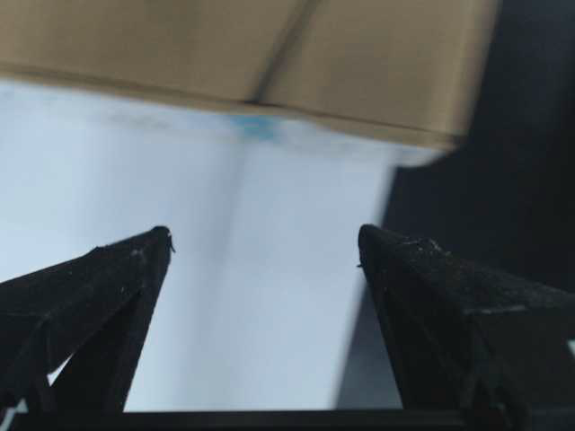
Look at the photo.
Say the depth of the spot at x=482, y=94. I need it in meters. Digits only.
0.358
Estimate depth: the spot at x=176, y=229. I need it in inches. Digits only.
13.5
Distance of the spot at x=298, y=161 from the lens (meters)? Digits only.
0.336
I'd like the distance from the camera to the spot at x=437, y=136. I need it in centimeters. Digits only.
21.7
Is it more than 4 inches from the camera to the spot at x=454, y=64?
yes
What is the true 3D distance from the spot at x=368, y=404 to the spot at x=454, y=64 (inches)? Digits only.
9.0
